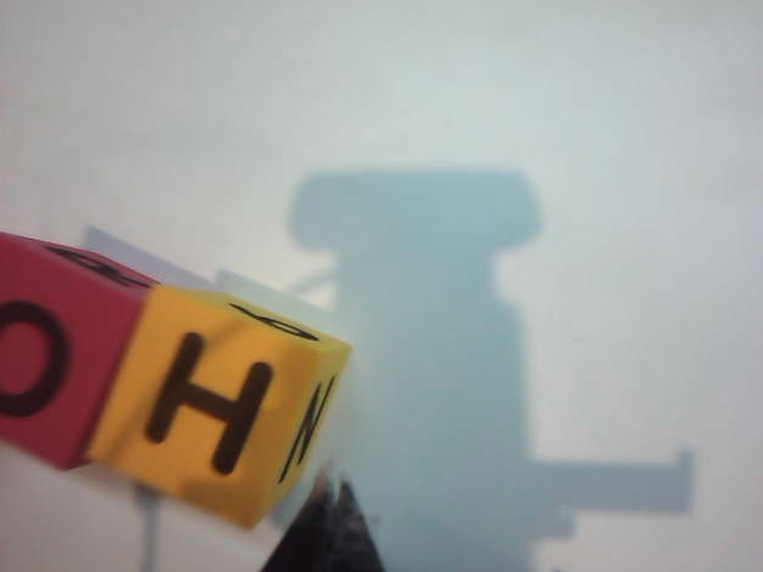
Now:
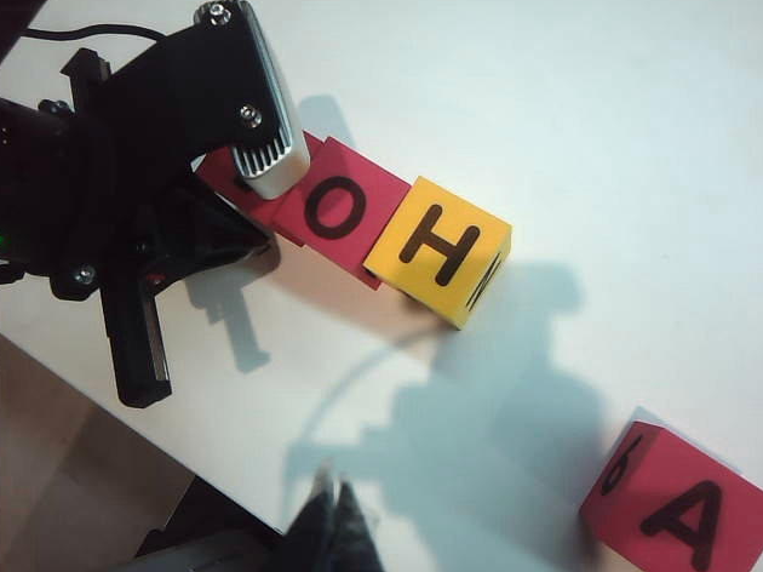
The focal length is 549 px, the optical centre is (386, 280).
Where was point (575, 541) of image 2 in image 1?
out of view
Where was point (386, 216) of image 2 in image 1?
[110, 363]
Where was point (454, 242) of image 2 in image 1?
[233, 396]
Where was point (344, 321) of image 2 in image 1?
[122, 486]
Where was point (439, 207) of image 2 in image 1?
[196, 337]
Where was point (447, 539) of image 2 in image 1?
out of view
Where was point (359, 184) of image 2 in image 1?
[53, 312]
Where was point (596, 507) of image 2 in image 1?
out of view
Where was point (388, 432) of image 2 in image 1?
out of view
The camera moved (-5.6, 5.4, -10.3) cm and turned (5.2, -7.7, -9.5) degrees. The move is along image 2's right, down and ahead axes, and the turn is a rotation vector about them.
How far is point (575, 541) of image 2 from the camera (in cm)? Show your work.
Match in image 1: out of view, so can't triangulate
Depth by eye ≈ 26.2 cm
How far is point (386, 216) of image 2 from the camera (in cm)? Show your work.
Match in image 1: (110, 363)
Lens distortion: small
Corrected for the turn = (110, 363) rotated by (-5.2, 7.7, 9.5) degrees = (181, 369)
Parallax in x = 181 − 386 = -205 px
Pixels from centre = 181 − 386 = -205 px
Depth = (focal length × move right − pixels from centre × move ahead) ÷ parallax = (549 × (-5.6) − (-205) × (-10.3)) ÷ (-205) = (-3074.4 − 2111.5) ÷ (-205) = -5185.9 ÷ (-205) = 25.3 cm
